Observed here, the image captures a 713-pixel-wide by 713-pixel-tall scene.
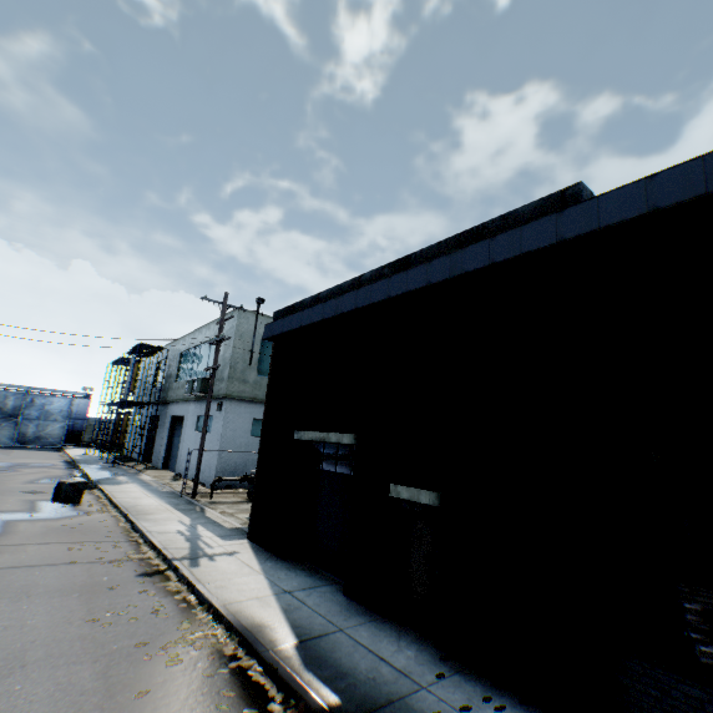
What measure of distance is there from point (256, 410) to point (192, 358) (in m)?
8.76

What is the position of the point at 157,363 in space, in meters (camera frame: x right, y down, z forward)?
(-16.44, 0.59, 33.42)

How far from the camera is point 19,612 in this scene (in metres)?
6.95

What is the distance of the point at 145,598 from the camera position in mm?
7847

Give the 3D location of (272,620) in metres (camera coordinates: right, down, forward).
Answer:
(-1.45, 4.55, 6.89)

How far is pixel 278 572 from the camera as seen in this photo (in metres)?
9.29

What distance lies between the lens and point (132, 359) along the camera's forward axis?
30.7m

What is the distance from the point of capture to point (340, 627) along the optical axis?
22.3ft

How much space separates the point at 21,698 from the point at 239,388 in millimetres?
17843

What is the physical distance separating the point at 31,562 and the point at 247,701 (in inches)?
294

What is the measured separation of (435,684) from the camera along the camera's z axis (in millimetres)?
5331

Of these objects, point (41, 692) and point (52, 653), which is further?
point (52, 653)

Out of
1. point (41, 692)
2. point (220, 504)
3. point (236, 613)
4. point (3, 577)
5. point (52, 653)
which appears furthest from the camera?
point (220, 504)

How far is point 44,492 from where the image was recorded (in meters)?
18.0

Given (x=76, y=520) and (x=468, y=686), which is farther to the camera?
(x=76, y=520)

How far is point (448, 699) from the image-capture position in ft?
16.5

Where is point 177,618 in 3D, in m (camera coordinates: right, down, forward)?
(-3.17, 4.66, 7.12)

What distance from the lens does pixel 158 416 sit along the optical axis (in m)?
35.9

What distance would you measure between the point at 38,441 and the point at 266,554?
46414mm

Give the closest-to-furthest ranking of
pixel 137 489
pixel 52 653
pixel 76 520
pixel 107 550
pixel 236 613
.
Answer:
pixel 52 653 < pixel 236 613 < pixel 107 550 < pixel 76 520 < pixel 137 489

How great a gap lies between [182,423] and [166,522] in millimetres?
16443

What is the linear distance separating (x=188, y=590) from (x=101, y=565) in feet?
9.27

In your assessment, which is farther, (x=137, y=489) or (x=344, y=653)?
(x=137, y=489)
